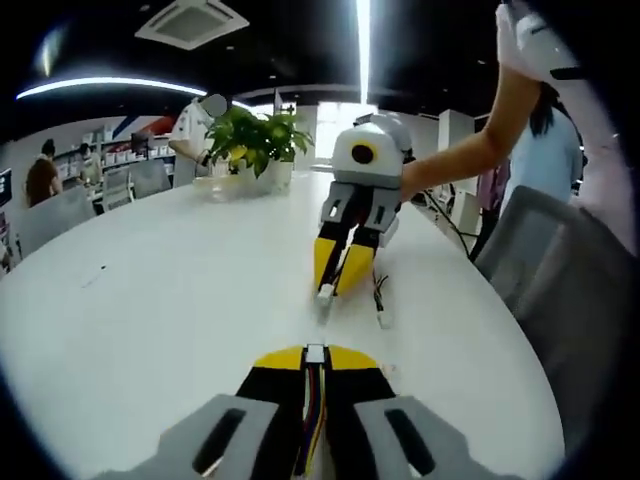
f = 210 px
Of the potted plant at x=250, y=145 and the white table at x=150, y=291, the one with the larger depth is the potted plant.
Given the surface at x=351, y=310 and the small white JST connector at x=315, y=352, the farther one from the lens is the surface at x=351, y=310.
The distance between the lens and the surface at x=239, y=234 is 355 millimetres.
